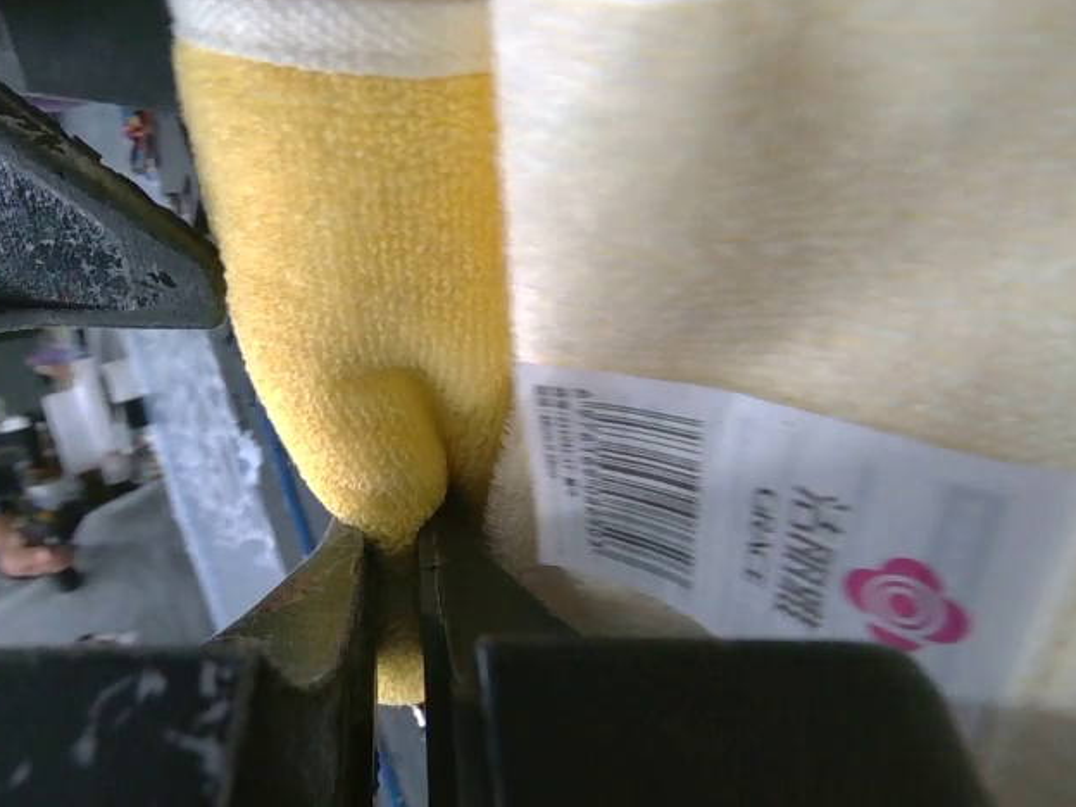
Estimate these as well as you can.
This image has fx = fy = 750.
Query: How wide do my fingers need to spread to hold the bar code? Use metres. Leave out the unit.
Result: 0.015
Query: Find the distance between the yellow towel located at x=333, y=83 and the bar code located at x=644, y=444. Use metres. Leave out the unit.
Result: 0.057
